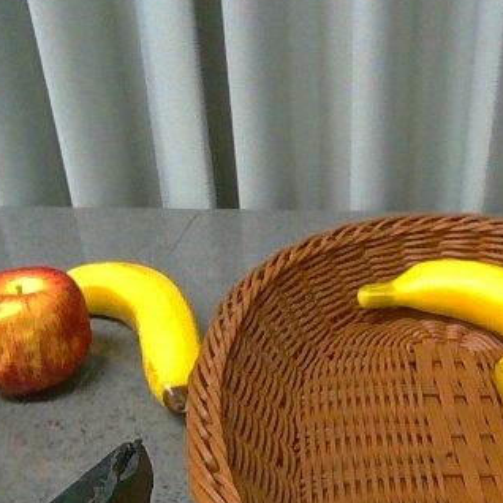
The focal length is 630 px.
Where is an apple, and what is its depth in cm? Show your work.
Position in the image: (22, 317)
Endpoints: (9, 270), (43, 390)
Size in pixels = sqrt((43 - 9)^2 + (390 - 270)^2) = 125 px
Physical size ≈ 7.1 cm
Distance = focal length * physical size / size in pixels = 630 * 7.1 / 125 = 35.8 cm
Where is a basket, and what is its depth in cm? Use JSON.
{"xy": [374, 495], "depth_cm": 28.4}
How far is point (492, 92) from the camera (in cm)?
58.3
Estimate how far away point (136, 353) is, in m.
0.405
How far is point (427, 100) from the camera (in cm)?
61.5
